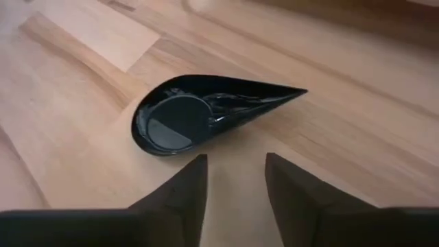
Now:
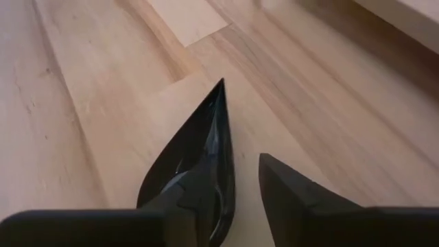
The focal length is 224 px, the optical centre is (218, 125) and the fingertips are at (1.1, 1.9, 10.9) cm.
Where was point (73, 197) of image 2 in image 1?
out of view
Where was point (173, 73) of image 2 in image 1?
[119, 102]
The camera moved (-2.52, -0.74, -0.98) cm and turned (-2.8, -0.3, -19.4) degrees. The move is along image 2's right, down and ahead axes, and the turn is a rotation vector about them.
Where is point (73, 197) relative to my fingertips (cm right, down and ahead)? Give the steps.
Match in image 1: out of view, so can't triangulate
Depth by eye ≈ 13.2 cm
Right of the camera = (x - centre x) × depth / focal length = (73 - 218) × 13.2 / 224 = -8.5 cm
Down from the camera = (y - centre y) × depth / focal length = (197 - 125) × 13.2 / 224 = 4.2 cm
Offset = (right, down, depth) - fingertips = (-8.5, 4.2, 13.2) - (1.1, 1.9, 10.9) = (-9.6, 2.3, 2.3) cm
Between the fingers? no
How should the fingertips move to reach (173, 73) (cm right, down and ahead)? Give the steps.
Match in image 1: (119, 102)
Lens distortion: small
With the camera's turn undone = (119, 102) rotated by (2.8, 0.3, 19.4) degrees = (135, 59)
Parallax in x = 135 - 173 = -38 px
Pixels from centre = 135 - 218 = -83 px
Depth = (focal length × move right - pixels from centre × move ahead) / parallax = (224 × (-2.52) - (-83) × (-0.98)) / (-38) = (-564.48 - 81.34) / (-38) = -645.82 / (-38) = 17.0 cm
Right of the camera = (x - centre x) × depth / focal length = (173 - 218) × 17.0 / 224 = -3.4 cm
Down from the camera = (y - centre y) × depth / focal length = (73 - 125) × 17.0 / 224 = -3.9 cm
Offset = (right, down, depth) - fingertips = (-3.4, -3.9, 17.0) - (1.1, 1.9, 10.9) = (-4.5, -5.8, 6.1) cm
Between the fingers? no
